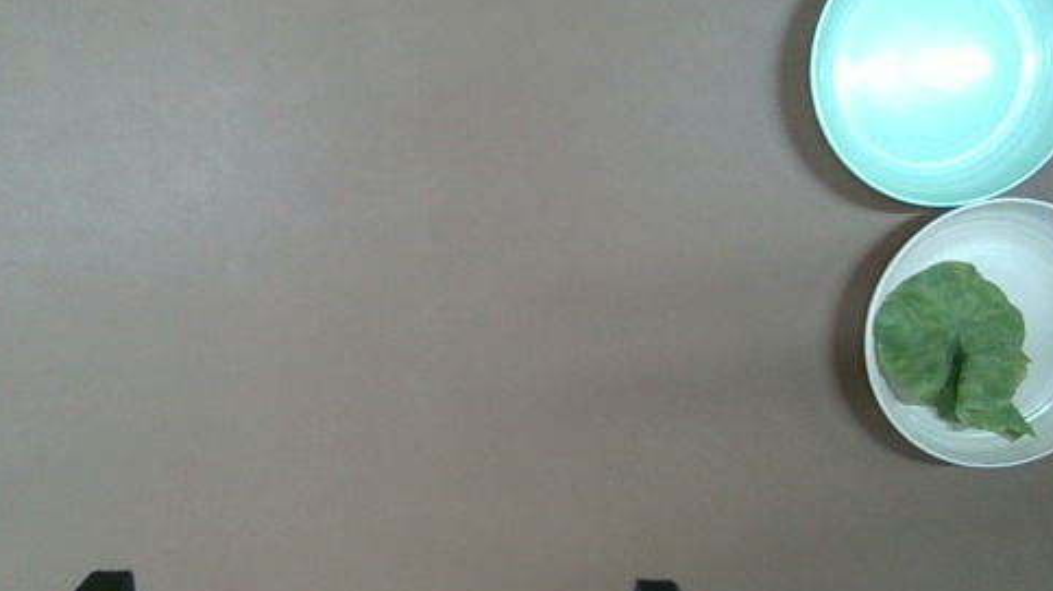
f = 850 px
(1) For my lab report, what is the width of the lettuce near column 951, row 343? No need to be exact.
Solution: 4 inches
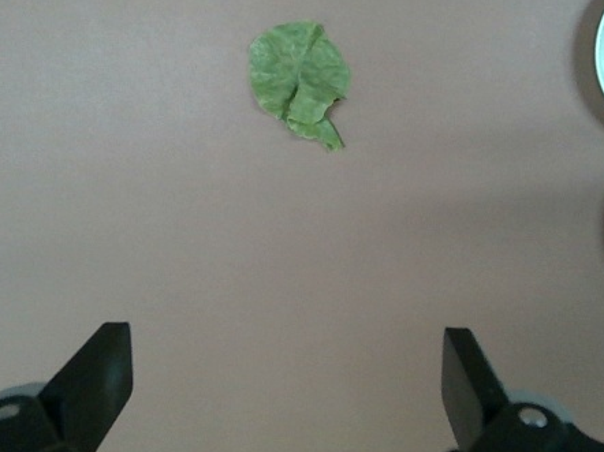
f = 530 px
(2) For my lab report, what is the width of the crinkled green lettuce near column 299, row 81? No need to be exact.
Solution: 4 inches
